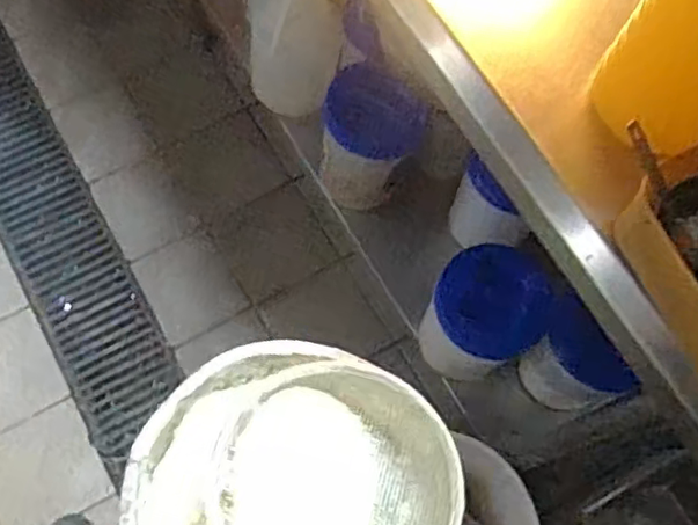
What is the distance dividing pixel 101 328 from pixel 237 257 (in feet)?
1.03

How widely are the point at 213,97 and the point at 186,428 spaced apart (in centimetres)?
113.4

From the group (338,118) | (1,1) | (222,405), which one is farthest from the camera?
(1,1)

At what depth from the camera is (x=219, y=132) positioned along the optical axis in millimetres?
1591

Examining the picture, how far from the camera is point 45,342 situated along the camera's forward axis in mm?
1450

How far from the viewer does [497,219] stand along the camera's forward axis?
1283mm

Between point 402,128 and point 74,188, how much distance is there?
2.488 feet

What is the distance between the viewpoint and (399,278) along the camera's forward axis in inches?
53.66

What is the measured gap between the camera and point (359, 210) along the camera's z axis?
1.34 metres

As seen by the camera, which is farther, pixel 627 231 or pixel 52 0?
pixel 52 0

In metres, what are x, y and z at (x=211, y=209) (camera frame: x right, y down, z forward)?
(-0.294, -0.113, 1.556)

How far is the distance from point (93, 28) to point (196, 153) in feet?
1.43

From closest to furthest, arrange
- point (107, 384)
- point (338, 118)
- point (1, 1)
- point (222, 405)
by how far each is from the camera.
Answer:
point (222, 405), point (338, 118), point (107, 384), point (1, 1)

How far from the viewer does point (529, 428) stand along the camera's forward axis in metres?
1.24

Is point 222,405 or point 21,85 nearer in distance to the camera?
point 222,405

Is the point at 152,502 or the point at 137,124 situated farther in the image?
the point at 137,124

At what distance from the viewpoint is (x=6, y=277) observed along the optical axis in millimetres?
1488

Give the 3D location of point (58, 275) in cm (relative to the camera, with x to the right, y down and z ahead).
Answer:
(-61.0, 2.7, 151.7)

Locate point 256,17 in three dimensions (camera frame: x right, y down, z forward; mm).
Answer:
(-168, -442, 1334)

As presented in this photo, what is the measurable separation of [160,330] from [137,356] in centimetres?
6.9

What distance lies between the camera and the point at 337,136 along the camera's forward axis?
128.7 cm

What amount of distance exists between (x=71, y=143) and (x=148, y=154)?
0.18m

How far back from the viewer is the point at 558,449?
123.2 cm
